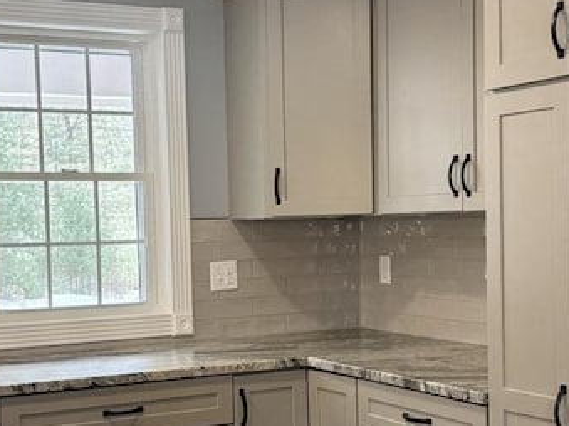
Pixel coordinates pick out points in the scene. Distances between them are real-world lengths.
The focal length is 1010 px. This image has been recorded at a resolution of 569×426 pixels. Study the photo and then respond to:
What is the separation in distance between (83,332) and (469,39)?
5.89 feet

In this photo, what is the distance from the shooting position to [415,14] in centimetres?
357

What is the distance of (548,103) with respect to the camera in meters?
2.60

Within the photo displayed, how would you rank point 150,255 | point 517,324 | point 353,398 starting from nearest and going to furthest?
point 517,324 → point 353,398 → point 150,255

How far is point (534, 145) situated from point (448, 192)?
78cm

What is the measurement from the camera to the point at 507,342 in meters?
2.73

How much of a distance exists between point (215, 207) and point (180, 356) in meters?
0.72

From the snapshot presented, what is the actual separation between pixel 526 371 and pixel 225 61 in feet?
6.50

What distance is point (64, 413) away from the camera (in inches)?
125

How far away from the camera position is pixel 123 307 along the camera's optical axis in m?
4.00

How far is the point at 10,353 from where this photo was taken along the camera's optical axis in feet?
12.2

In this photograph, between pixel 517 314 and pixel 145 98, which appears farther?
pixel 145 98

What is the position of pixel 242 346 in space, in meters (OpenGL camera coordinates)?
(-0.16, -0.52, -3.90)

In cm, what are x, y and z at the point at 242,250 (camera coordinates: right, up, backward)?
(-17, -16, -417)

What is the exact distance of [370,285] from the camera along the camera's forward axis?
434 cm

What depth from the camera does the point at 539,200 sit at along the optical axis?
2.63 m

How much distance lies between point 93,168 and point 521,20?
1.92 m

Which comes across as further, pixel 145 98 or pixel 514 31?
pixel 145 98

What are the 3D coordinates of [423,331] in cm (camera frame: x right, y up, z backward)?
(55, -47, -401)

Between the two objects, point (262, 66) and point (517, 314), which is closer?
point (517, 314)

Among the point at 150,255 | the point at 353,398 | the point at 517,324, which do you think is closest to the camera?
the point at 517,324

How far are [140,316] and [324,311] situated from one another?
0.82 m

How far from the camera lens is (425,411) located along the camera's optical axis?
120 inches
